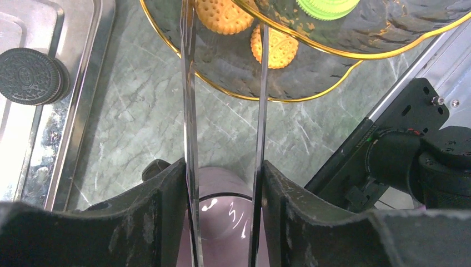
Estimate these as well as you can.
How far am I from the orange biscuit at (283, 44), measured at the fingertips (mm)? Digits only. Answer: 147
